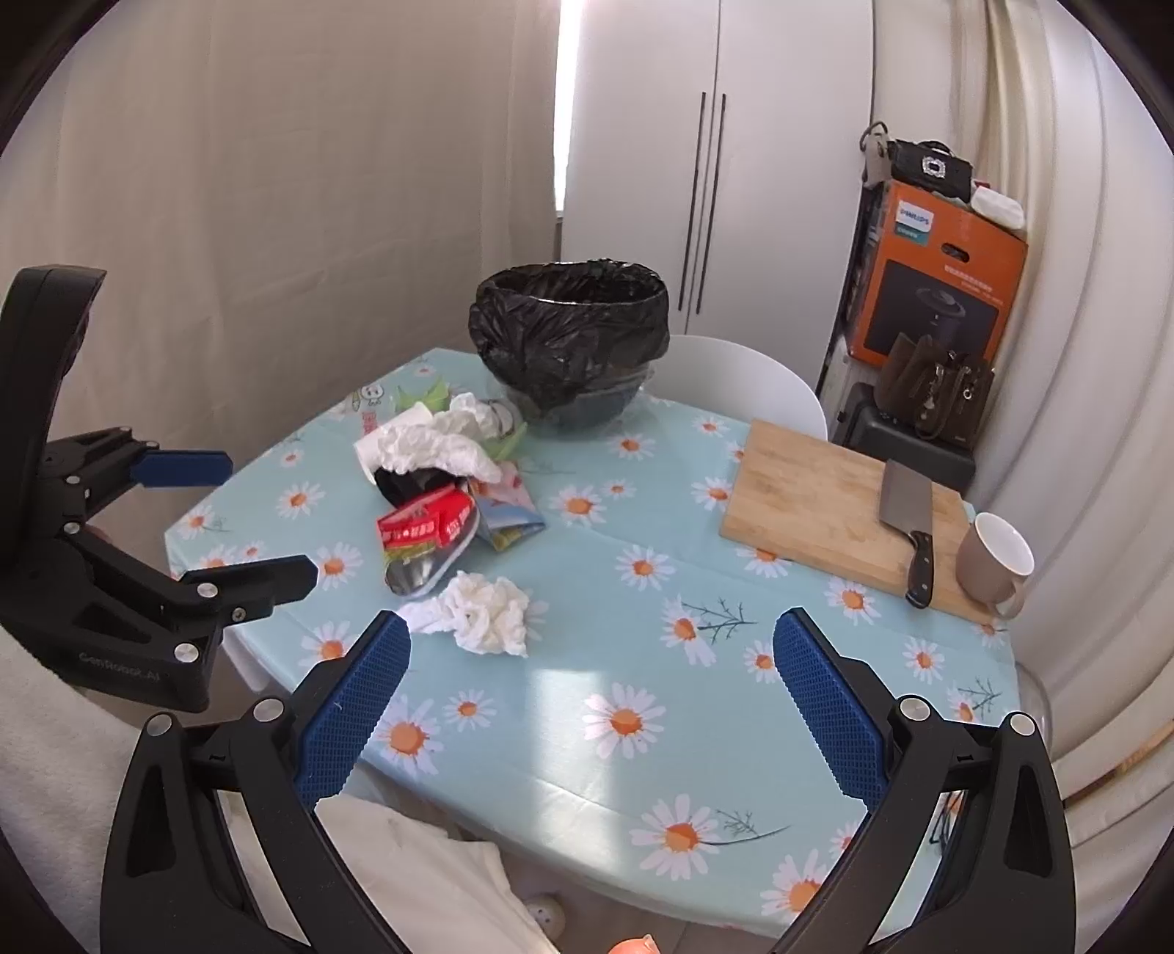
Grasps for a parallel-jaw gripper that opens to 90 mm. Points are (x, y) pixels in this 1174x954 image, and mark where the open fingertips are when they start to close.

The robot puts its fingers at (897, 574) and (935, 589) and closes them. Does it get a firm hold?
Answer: Yes

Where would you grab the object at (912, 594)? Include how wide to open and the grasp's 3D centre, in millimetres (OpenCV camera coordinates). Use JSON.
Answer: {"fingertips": [[897, 556], [939, 583]], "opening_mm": 61, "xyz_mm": [363, 89, 388]}

